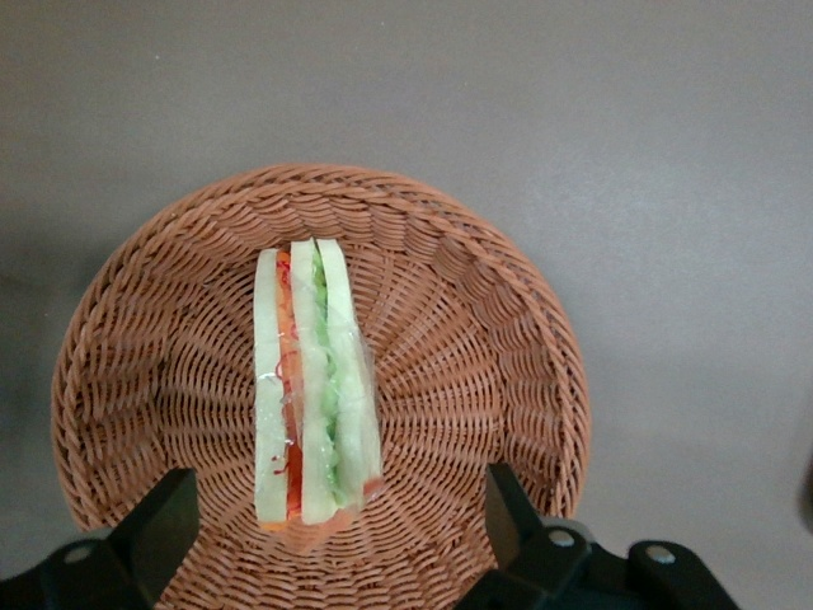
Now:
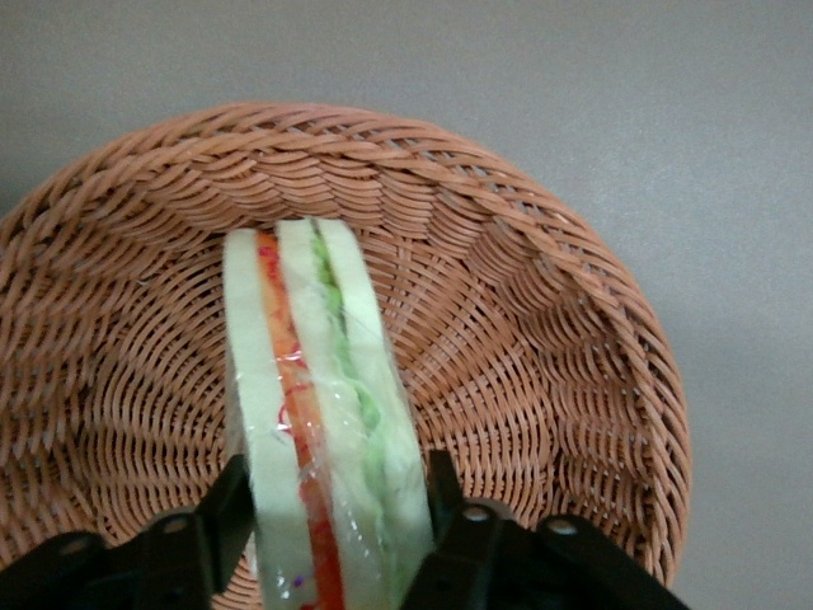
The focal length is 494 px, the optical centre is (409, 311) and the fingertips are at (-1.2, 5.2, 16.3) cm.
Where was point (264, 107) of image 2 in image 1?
[294, 167]
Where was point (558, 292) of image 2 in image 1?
[492, 284]
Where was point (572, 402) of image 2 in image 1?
[512, 366]
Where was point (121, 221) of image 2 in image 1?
[198, 241]
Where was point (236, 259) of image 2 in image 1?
[263, 270]
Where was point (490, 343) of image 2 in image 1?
[452, 324]
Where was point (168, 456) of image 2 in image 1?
[221, 411]
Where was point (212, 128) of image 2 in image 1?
[261, 180]
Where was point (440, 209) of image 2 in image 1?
[410, 229]
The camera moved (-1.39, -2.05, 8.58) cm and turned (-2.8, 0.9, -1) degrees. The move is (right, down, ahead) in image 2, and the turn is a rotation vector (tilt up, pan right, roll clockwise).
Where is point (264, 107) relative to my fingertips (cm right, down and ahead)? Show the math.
Match in image 1: (294, 167)
Lens distortion: small
Corrected for the turn = (294, 167) rotated by (2.8, -0.9, 1) degrees = (287, 138)
Shift in y = 138 - 107 = 31 px
Pixels from centre = 138 - 311 = -173 px
Depth = (focal length · move down - pixels from centre · move ahead) / shift = (494 · (-2.05) - (-173) · 8.58) / 31 = (-1012.7 - (-1484.34)) / 31 = 471.64 / 31 = 15.2 cm
Right of the camera = (x - centre x) · depth / focal length = (264 - 409) · 15.2 / 494 = -4.5 cm
Down from the camera = (y - centre y) · depth / focal length = (107 - 311) · 15.2 / 494 = -6.3 cm
From the fingertips = (right, down, depth) - fingertips = (-4.5, -6.3, 15.2) - (-1.2, 5.2, 16.3) = (-3.3, -11.5, -1.1) cm
Is that point where the fingertips would close? no
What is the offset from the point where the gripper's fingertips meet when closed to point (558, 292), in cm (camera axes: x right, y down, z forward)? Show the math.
Match in image 1: (492, 284)
Lens distortion: small
Corrected for the turn = (492, 284) rotated by (2.8, -0.9, 1) degrees = (485, 261)
Shift in x = 485 - 558 = -73 px
Pixels from centre = 485 - 409 = 76 px
Depth = (focal length · move right - pixels from centre · move ahead) / shift = (494 · (-1.39) - 76 · 8.58) / (-73) = (-686.66 - 652.08) / (-73) = -1338.74 / (-73) = 18.3 cm
Right of the camera = (x - centre x) · depth / focal length = (558 - 409) · 18.3 / 494 = 5.5 cm
Down from the camera = (y - centre y) · depth / focal length = (292 - 311) · 18.3 / 494 = -0.7 cm
From the fingertips = (right, down, depth) - fingertips = (5.5, -0.7, 18.3) - (-1.2, 5.2, 16.3) = (6.7, -5.9, 2.0) cm
Is that point where the fingertips would close? no
